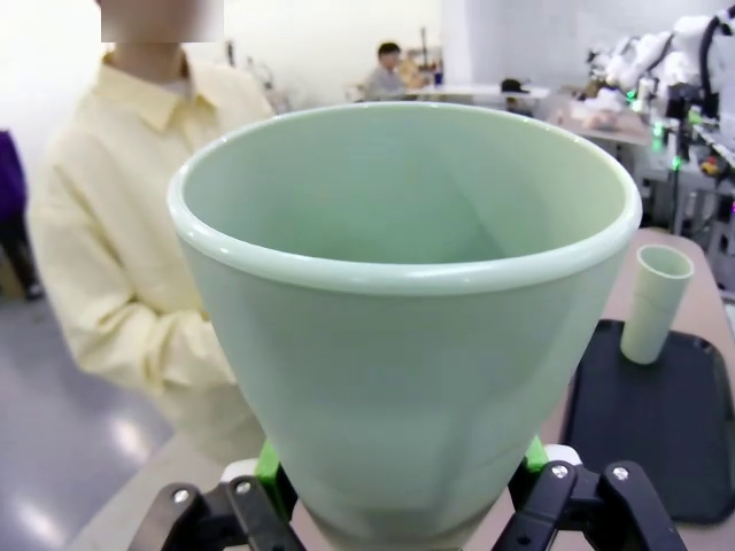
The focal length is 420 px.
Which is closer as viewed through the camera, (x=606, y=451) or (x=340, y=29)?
(x=606, y=451)

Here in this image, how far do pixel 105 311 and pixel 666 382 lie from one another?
0.797 meters

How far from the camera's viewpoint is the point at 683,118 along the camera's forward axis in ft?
2.034

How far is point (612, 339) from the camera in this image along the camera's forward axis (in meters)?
0.581

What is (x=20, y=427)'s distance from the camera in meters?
1.454

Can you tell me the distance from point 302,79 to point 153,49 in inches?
203.20

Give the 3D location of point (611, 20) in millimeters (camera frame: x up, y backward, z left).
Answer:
(2879, -3383, -2671)

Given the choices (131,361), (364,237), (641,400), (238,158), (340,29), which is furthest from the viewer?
(340,29)

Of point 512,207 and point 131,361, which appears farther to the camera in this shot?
point 131,361

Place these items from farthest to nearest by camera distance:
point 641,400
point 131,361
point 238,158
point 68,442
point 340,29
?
point 340,29 → point 68,442 → point 131,361 → point 641,400 → point 238,158

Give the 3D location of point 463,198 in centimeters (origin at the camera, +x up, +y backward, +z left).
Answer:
(2.5, -12.0, -2.8)

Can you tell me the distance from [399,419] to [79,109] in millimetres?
625

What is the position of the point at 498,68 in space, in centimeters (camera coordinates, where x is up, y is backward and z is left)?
(233.9, -402.1, -143.1)

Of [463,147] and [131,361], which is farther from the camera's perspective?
[131,361]

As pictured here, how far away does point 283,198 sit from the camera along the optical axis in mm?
111

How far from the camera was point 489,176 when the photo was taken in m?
0.112

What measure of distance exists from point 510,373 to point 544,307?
0.013m

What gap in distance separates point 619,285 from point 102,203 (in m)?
0.867

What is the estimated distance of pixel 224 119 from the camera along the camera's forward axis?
1.948 feet

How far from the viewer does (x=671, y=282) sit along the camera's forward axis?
442 mm

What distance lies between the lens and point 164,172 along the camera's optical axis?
51.4cm

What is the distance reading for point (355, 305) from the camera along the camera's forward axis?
5.1 centimetres

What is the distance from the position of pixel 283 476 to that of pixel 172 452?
1619 millimetres
